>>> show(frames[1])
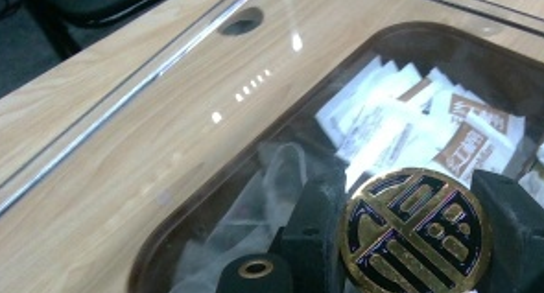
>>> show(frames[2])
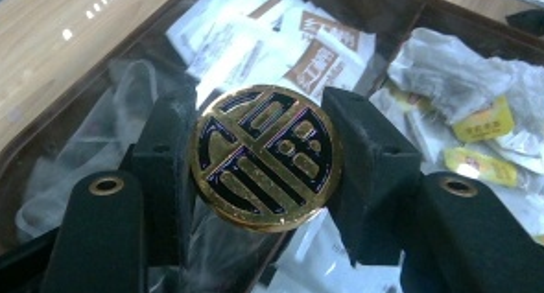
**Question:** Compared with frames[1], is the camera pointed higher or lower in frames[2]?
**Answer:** Lower.

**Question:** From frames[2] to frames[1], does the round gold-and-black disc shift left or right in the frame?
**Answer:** Right.

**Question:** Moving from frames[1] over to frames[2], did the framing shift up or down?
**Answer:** Down.

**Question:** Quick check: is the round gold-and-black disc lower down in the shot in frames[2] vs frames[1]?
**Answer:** No.

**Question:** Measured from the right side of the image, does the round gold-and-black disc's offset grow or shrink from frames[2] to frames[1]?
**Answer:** Shrink.

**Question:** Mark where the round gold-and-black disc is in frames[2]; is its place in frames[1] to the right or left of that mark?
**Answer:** Right.

